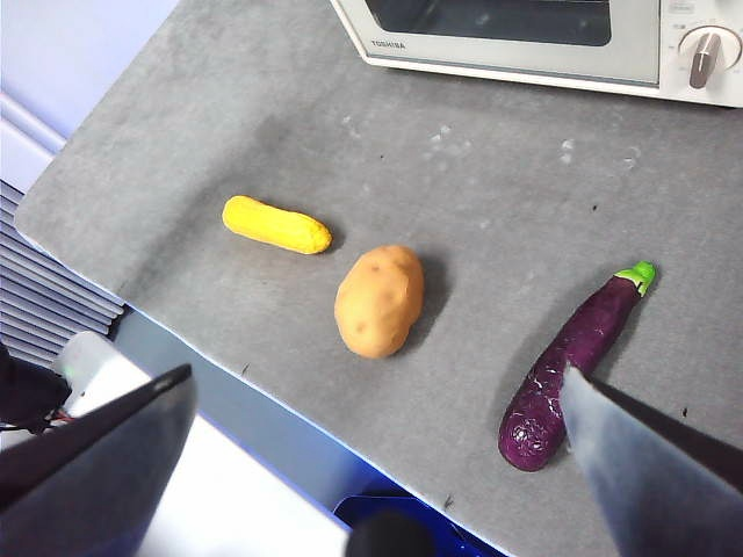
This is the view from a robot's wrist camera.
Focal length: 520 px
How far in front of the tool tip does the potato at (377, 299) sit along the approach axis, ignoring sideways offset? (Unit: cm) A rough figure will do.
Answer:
Approximately 24 cm.
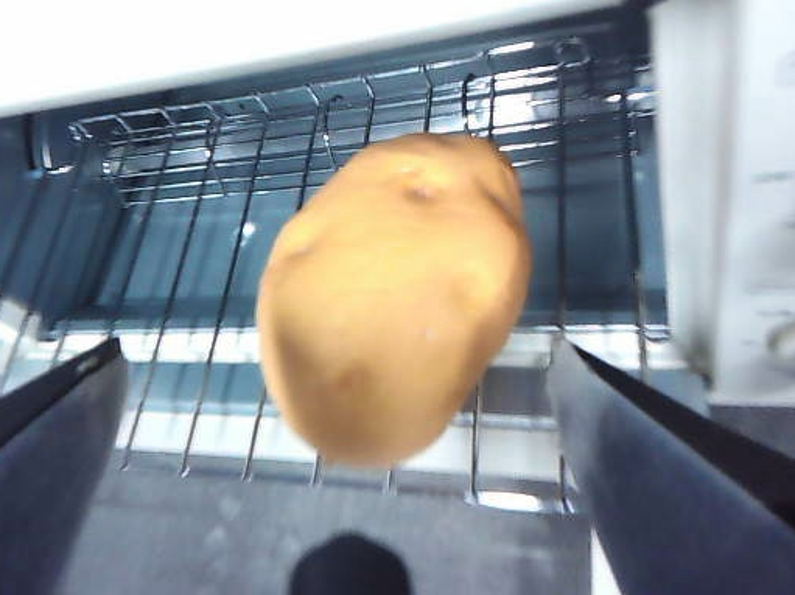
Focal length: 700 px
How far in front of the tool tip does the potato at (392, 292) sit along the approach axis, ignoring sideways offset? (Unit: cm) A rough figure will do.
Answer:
Approximately 2 cm.
